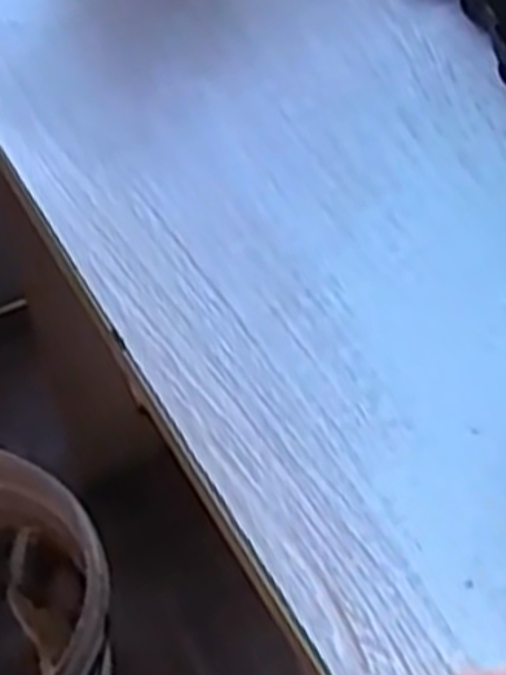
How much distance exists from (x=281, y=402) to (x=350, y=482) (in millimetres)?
43

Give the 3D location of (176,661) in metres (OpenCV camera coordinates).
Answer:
(-0.073, 0.313, 1.118)

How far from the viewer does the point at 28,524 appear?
110.0cm

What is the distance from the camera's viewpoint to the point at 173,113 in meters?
0.515

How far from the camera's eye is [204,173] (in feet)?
1.615

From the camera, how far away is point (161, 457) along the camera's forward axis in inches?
49.13

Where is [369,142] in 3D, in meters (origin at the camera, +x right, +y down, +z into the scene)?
(0.052, -0.087, 0.500)

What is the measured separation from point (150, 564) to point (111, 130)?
0.714 metres

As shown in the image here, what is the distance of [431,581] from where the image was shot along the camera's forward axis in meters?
0.397

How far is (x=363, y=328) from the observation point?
1.478 feet

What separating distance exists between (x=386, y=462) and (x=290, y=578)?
0.056 m

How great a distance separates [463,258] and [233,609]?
0.731 metres

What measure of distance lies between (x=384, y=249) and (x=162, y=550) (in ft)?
2.440

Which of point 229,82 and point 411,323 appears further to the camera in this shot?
point 229,82

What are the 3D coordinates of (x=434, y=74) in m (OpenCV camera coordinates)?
(0.086, -0.124, 0.526)

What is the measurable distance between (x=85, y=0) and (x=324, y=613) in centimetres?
33.0

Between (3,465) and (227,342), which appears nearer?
(227,342)

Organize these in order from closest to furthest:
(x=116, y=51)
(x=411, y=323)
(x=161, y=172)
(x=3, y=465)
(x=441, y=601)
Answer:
1. (x=441, y=601)
2. (x=411, y=323)
3. (x=161, y=172)
4. (x=116, y=51)
5. (x=3, y=465)

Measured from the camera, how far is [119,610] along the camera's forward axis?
1139 millimetres

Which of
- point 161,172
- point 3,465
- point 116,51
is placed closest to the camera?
point 161,172

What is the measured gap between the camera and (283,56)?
1.757ft

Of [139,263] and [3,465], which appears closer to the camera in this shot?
[139,263]

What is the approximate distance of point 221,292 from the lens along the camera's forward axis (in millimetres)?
464
